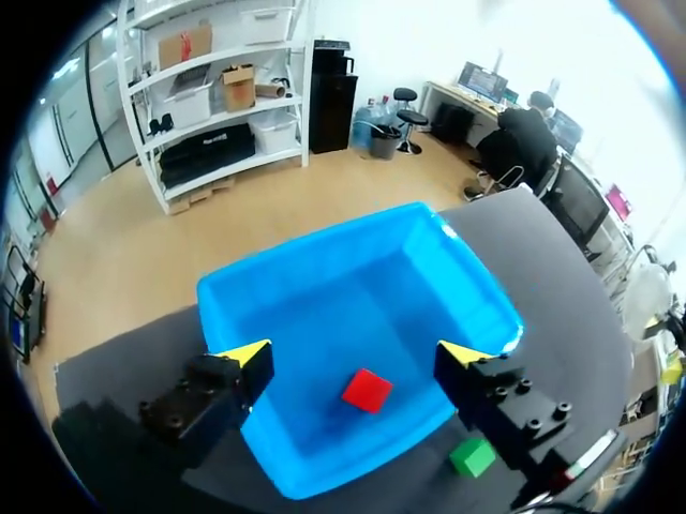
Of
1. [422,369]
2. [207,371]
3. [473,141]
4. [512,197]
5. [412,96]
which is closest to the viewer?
[207,371]

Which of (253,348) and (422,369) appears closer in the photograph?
(253,348)

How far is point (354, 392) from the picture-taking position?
14.7 centimetres

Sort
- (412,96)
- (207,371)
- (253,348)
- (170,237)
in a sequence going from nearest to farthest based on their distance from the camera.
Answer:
(207,371), (253,348), (170,237), (412,96)

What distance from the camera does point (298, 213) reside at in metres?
1.283

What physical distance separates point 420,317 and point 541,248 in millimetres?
333

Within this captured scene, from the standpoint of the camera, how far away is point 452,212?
13.23 inches

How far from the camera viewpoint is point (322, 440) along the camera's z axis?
0.144 meters

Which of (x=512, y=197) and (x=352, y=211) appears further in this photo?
(x=352, y=211)

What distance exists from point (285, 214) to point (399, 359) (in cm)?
121.3

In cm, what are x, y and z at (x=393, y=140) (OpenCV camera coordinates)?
(33.5, -99.8, 164.6)

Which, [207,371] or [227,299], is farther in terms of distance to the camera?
[227,299]

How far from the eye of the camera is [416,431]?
0.104 metres

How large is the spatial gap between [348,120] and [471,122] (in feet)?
5.383

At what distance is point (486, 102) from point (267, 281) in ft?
9.128

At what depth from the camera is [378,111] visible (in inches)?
64.63

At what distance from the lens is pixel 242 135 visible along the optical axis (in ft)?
4.140

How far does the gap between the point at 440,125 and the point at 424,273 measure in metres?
2.621

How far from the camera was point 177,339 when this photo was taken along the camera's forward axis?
175 millimetres

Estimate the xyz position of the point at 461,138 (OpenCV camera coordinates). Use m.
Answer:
(1.333, -1.522, 2.248)

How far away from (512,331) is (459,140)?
2886 mm

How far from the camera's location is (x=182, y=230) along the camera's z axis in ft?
3.626

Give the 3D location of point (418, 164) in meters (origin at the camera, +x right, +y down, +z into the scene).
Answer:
(0.584, -0.874, 1.827)
